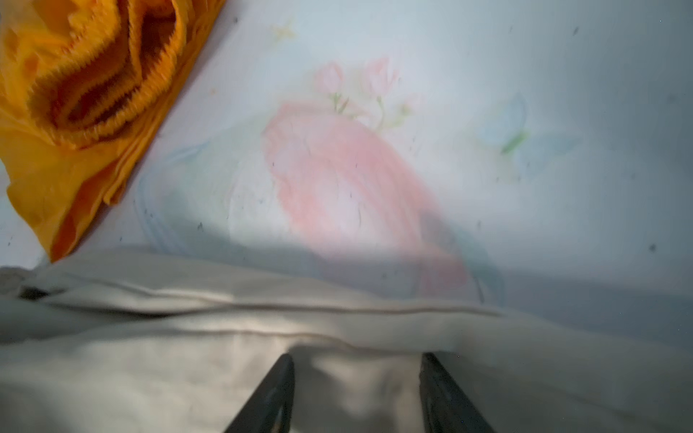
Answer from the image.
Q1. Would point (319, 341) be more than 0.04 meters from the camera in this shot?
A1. yep

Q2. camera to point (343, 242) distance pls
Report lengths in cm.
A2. approx. 13.9 centimeters

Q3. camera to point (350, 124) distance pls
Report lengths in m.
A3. approx. 0.158 meters

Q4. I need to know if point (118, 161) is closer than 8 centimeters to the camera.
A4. nope

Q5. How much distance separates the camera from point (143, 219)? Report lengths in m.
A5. approx. 0.190 meters

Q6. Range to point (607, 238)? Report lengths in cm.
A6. approx. 10.6 centimeters

